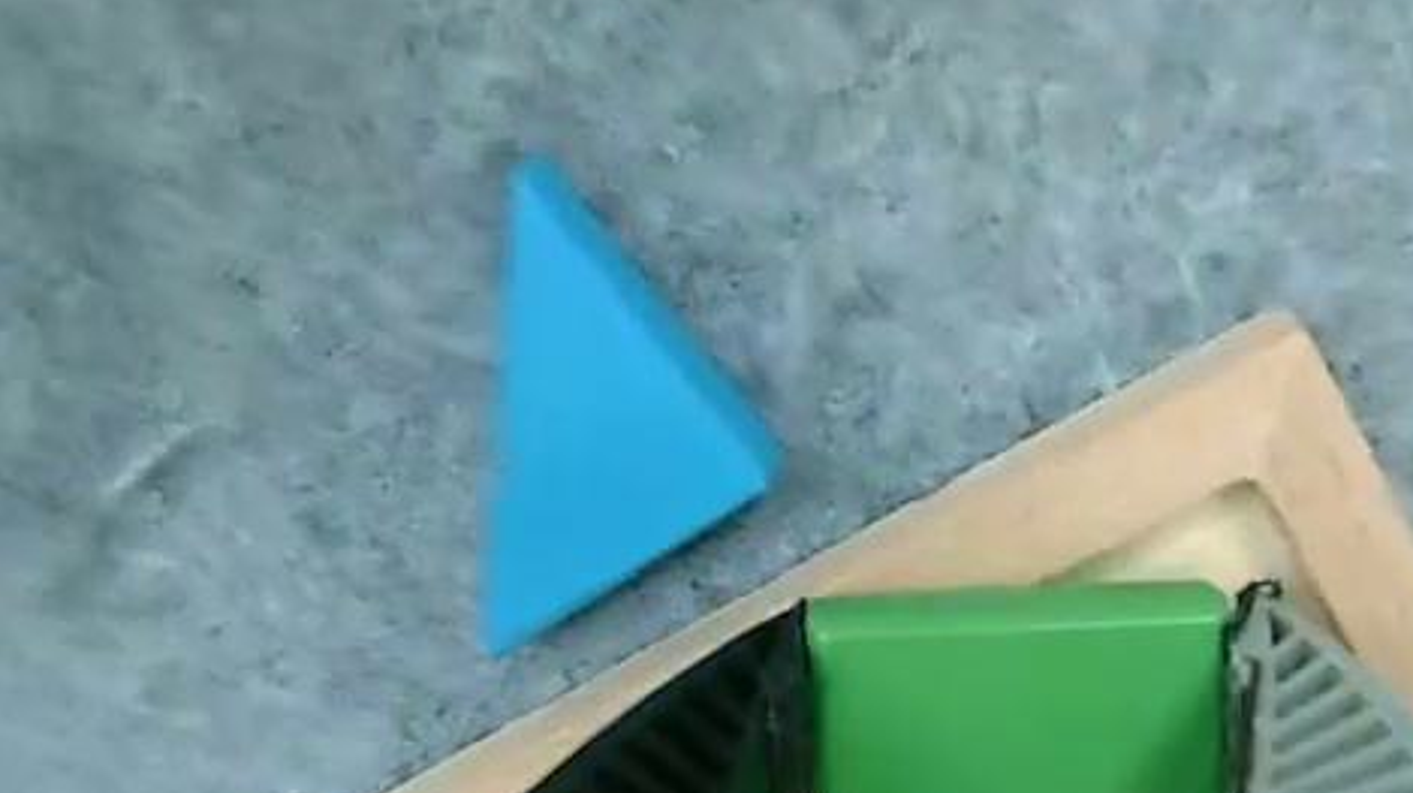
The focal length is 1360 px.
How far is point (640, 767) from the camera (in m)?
0.10
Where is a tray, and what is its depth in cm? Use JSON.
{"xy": [1363, 486], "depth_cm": 11.8}
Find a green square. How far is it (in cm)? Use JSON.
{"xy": [1007, 785], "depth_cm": 12.0}
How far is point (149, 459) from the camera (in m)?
0.13
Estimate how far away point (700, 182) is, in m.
0.12
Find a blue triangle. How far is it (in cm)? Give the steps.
Position in the image: (595, 408)
Edges: (494, 404), (767, 423)
Apparent span = √((767 - 494)² + (423 - 404)²) = 274 px
Actual span ≈ 2.4 cm
Depth = focal length × actual span / apparent span = 1360 × 2.4 / 274 = 11.9 cm
